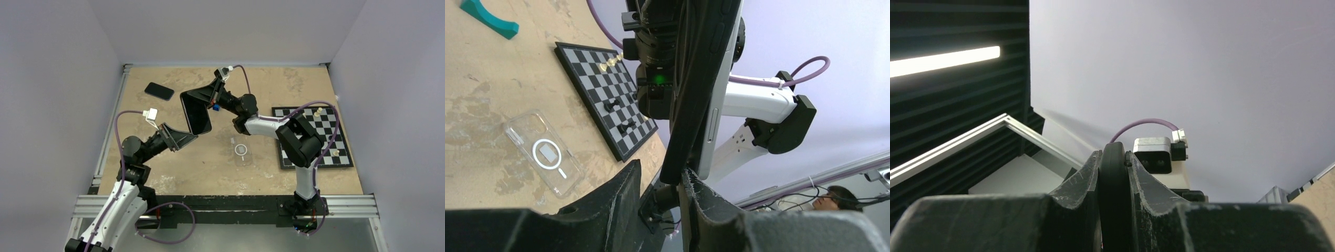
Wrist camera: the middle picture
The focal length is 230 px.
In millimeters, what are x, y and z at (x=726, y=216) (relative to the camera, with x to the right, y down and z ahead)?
(9, 14, 35)

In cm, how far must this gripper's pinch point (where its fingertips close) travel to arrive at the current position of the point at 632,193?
4.4

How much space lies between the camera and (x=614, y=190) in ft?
0.302

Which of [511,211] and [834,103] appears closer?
[511,211]

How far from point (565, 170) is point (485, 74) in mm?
194

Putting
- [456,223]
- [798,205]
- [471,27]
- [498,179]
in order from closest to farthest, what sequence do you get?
[456,223]
[498,179]
[471,27]
[798,205]

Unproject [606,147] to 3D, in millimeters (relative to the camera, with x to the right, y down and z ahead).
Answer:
(-154, 47, 541)

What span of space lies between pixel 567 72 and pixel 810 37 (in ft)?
2.389

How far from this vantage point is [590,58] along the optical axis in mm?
605

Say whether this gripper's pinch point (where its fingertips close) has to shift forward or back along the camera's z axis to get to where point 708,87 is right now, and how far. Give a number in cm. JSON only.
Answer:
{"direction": "back", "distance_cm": 4.6}

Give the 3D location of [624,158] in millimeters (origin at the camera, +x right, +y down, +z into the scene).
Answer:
(-114, 74, 551)

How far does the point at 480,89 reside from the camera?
326 mm

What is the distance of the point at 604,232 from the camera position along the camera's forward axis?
6.2 cm

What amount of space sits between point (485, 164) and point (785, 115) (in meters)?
0.432

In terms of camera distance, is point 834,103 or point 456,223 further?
point 834,103

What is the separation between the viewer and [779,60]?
74.5 centimetres

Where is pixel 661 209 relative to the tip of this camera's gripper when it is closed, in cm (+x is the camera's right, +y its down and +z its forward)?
(-1.8, 19.6, 45.9)

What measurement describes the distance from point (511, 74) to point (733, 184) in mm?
780

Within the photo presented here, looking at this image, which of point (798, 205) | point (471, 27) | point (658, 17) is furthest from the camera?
point (798, 205)

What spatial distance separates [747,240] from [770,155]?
869mm

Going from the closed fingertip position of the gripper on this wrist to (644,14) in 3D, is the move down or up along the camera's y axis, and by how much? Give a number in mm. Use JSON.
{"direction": "up", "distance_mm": 95}

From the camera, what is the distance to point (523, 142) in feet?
1.151

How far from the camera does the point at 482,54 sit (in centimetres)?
35.1

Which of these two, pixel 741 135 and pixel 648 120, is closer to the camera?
pixel 741 135

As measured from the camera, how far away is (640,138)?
2.229 feet

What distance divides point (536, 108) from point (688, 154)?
14.96 inches

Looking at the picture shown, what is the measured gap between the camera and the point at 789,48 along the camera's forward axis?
73.1 centimetres
